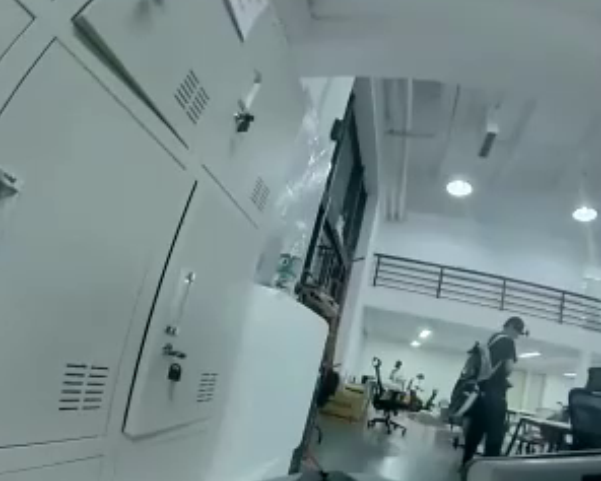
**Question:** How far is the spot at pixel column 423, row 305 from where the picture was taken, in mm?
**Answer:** About 5315 millimetres.

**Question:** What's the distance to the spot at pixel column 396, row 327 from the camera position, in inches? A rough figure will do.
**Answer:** The camera is 210 inches from the spot at pixel column 396, row 327.

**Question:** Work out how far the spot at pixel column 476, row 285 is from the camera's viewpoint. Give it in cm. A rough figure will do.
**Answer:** Depth: 531 centimetres.

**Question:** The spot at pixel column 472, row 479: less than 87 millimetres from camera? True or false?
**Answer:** False

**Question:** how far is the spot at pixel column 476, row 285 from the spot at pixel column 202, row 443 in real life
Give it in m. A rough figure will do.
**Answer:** I get 5.95 metres.

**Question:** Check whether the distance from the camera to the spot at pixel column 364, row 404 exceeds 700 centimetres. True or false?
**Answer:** False

